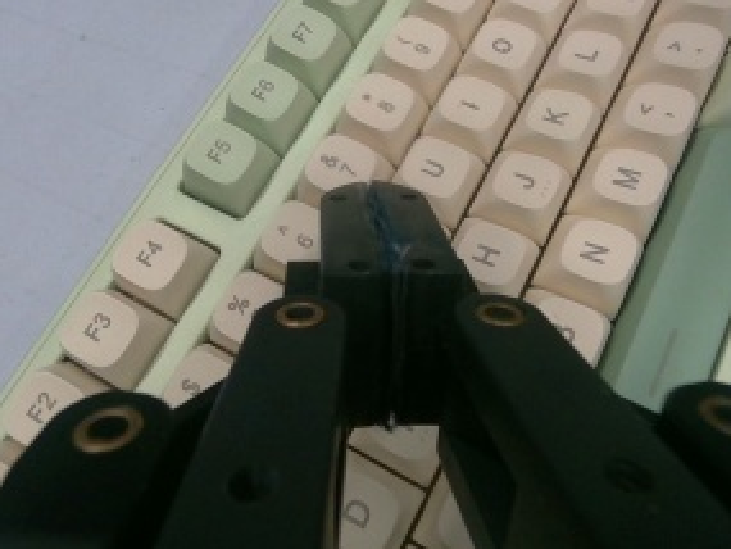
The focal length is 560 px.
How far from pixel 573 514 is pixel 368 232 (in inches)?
2.13

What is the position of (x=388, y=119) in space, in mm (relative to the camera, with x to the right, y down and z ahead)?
(5, -36, 128)

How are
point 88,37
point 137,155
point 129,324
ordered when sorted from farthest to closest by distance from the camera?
point 88,37 → point 137,155 → point 129,324

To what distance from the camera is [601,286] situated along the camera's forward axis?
11.1 cm

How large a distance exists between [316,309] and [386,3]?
0.10 m

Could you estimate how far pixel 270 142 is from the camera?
0.434ft

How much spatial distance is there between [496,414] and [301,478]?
0.02m

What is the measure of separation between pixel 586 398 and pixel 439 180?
7.1 centimetres

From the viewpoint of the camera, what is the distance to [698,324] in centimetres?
10.8

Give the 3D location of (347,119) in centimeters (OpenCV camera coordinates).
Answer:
(-0.4, -3.6, 12.9)

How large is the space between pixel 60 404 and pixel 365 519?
0.214 feet

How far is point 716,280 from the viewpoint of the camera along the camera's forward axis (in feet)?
0.36

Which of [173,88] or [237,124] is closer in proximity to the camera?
[237,124]

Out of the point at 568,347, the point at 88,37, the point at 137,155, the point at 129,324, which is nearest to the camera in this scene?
the point at 568,347

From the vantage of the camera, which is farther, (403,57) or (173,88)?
(173,88)

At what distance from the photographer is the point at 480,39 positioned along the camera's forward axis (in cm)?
13.6

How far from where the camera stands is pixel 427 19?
14.0 centimetres

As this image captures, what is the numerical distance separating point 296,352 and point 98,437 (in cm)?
2.4

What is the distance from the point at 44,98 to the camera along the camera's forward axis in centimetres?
19.8

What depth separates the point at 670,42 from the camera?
5.11 inches

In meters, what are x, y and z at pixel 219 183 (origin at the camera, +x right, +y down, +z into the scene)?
(-0.033, -0.021, 0.125)

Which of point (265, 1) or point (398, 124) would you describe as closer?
point (398, 124)

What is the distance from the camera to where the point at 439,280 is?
82 mm
